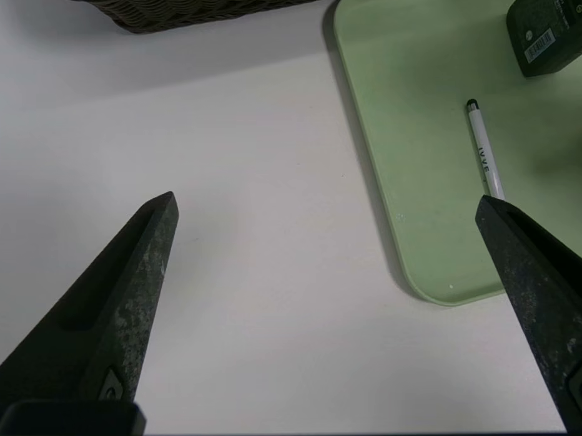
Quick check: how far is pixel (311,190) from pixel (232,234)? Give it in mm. 69 millimeters
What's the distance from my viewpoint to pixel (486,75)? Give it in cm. 33.9 centimeters
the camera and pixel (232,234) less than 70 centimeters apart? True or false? True
